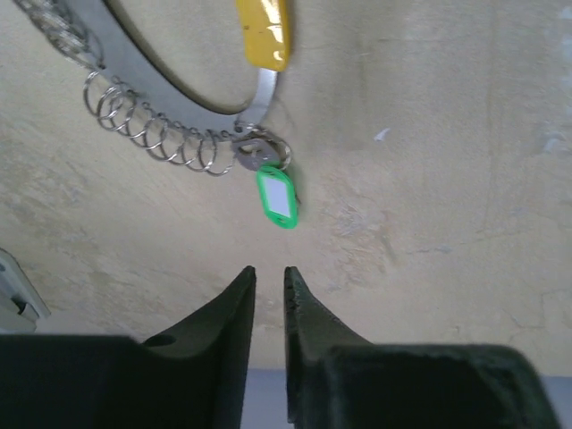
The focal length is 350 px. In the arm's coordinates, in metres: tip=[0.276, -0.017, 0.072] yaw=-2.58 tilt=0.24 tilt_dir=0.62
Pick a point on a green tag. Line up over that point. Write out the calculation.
Green tag: pixel (274, 185)
Going straight down, the gripper lands at: (301, 180)
Offset right in the picture: about -0.013 m
Offset up in the picture: about 0.002 m
Picture right, in the arm's axes = (cos(yaw), sin(yaw)) = (cos(-2.58), sin(-2.58)) = (-0.846, -0.533)
Picture up, in the arm's axes = (-sin(yaw), cos(yaw)) = (0.533, -0.846)
Move = offset right * picture right + offset up * picture up = -0.013 * (-0.846, -0.533) + 0.002 * (0.533, -0.846) = (0.012, 0.005) m
New position = tip + move = (0.276, -0.017) + (0.012, 0.005) = (0.288, -0.012) m
Distance to move = sqrt(0.012^2 + 0.005^2) = 0.013 m
Lined up before the move (within 0.02 m)? 0.013 < 0.02, so yes
